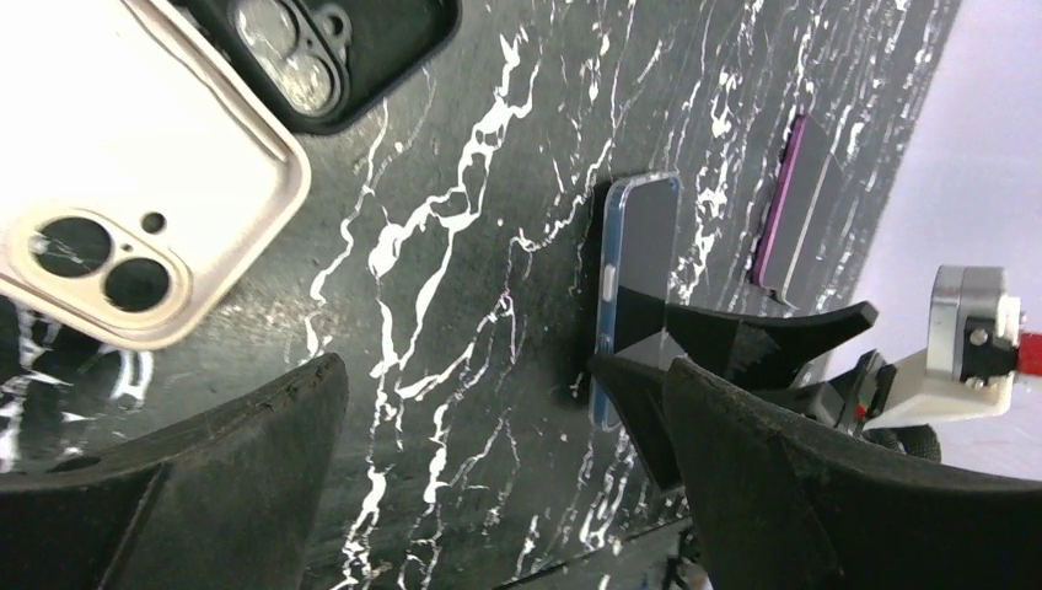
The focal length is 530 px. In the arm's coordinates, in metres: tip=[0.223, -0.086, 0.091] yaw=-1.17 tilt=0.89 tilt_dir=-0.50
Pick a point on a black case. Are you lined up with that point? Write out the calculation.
Black case: pixel (403, 30)
Where the gripper would land if it went straight down: (365, 294)
Error right in the picture ≈ 0.019 m
Error up in the picture ≈ 0.090 m
Picture right, in the arm's axes = (cos(yaw), sin(yaw)) = (cos(-1.17), sin(-1.17)) = (0.390, -0.921)
Picture up, in the arm's axes = (-sin(yaw), cos(yaw)) = (0.921, 0.390)
Move = error right * picture right + error up * picture up = 0.019 * (0.390, -0.921) + 0.090 * (0.921, 0.390) = (0.090, 0.018) m
New position = tip + move = (0.223, -0.086) + (0.090, 0.018) = (0.313, -0.068) m
Distance to move = sqrt(0.090^2 + 0.018^2) = 0.092 m
Lined up (within 0.02 m)? 0.092 >= 0.02, so no
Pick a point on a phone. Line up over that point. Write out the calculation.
Phone: pixel (642, 203)
Where the gripper would land if it went straight down: (365, 294)
Error right in the picture ≈ 0.160 m
Error up in the picture ≈ 0.015 m
Picture right, in the arm's axes = (cos(yaw), sin(yaw)) = (cos(-1.17), sin(-1.17)) = (0.390, -0.921)
Picture up, in the arm's axes = (-sin(yaw), cos(yaw)) = (0.921, 0.390)
Move = error right * picture right + error up * picture up = 0.160 * (0.390, -0.921) + 0.015 * (0.921, 0.390) = (0.076, -0.142) m
New position = tip + move = (0.223, -0.086) + (0.076, -0.142) = (0.299, -0.228) m
Distance to move = sqrt(0.076^2 + (-0.142)^2) = 0.161 m
Already lined up (within 0.02 m)? 0.161 >= 0.02, so no
